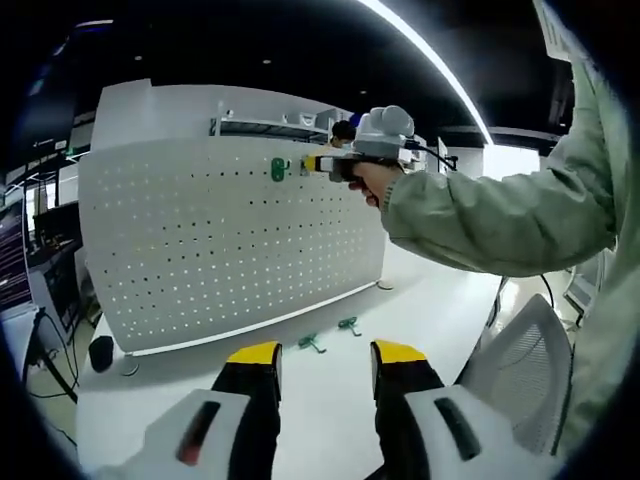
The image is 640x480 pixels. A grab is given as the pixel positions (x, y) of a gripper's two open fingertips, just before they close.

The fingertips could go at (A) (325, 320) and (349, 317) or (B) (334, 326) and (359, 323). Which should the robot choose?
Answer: B

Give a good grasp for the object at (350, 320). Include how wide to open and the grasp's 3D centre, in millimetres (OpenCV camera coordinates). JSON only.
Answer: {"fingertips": [[330, 327], [363, 321]], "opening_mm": 75, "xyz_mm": [49, 169, 424]}

